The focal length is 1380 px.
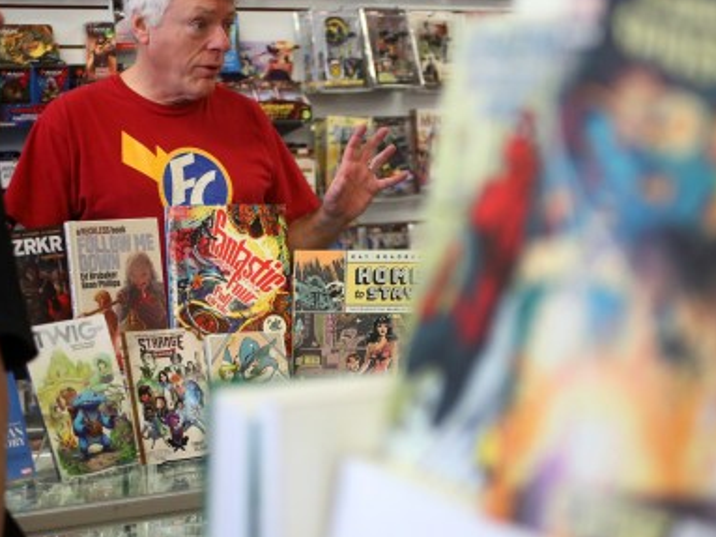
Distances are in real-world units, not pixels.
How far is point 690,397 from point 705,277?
0.06m

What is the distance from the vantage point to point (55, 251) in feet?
7.98

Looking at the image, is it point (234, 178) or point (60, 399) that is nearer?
point (60, 399)

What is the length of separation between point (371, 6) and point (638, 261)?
13.0ft

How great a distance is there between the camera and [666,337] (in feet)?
2.39

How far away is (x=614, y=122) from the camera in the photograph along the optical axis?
0.77 metres

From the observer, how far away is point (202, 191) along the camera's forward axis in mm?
3230

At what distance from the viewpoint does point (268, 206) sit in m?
2.62

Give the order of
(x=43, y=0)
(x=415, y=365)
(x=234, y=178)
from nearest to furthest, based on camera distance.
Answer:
(x=415, y=365) → (x=234, y=178) → (x=43, y=0)

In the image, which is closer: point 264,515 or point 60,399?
point 264,515

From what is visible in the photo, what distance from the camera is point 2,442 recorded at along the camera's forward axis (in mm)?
1639

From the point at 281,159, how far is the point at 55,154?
60cm

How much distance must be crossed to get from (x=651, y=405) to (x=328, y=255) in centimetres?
185

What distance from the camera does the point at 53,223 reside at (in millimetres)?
3109

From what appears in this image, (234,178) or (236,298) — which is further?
(234,178)

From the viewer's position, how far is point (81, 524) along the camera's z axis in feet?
7.03

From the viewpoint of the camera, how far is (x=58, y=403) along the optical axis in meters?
2.28

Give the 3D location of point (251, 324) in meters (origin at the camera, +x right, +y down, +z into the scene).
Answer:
(-0.20, 0.10, 2.55)

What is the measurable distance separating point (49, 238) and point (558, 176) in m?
1.76

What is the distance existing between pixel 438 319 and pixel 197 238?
66.3 inches

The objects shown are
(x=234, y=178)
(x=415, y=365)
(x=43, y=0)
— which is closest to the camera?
(x=415, y=365)

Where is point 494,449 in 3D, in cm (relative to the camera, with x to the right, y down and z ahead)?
(8, 11, 82)

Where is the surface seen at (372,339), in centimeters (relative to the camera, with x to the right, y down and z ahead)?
(3, 13, 256)
